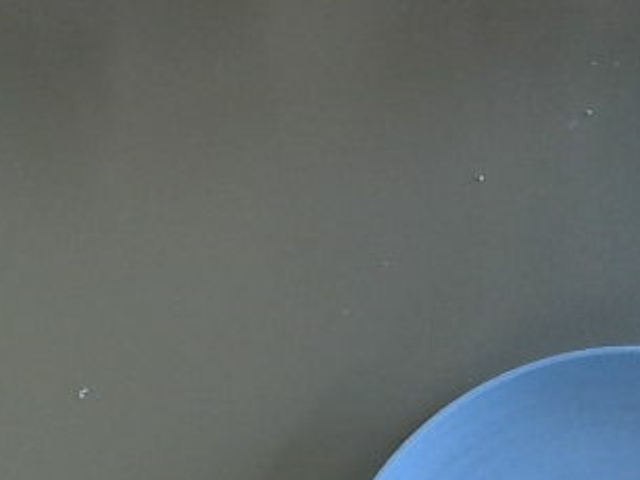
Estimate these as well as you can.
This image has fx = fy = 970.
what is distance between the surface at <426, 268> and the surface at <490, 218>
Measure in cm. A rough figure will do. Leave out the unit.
3
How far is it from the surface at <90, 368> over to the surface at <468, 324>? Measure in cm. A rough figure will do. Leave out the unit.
14
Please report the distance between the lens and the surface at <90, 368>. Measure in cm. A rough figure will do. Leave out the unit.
35
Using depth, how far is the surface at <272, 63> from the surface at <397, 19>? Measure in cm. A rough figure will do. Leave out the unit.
5
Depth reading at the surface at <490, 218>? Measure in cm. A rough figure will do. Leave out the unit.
38
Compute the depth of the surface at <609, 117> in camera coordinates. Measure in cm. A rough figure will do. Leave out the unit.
40
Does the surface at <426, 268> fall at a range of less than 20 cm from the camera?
no
